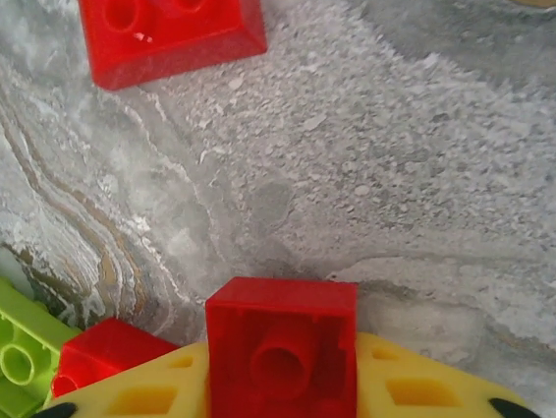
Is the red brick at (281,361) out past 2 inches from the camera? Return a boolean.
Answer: True
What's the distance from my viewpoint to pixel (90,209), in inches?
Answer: 4.6
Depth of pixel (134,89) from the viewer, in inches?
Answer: 4.2
